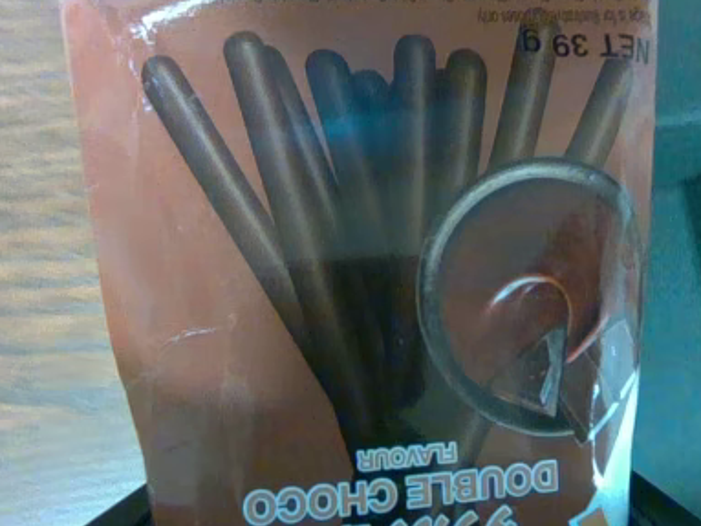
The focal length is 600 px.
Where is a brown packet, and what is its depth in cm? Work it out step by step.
Position in the image: (368, 132)
Endpoints: (104, 287), (640, 292)
Span in pixels = sqrt((640 - 104)^2 + (292 - 287)^2) = 536 px
True span: about 6.8 cm
Distance from the camera = focal length * true span / span in pixels = 600 * 6.8 / 536 = 7.6 cm
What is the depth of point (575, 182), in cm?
7.5
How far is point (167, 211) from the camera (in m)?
0.07
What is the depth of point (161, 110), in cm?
6.7
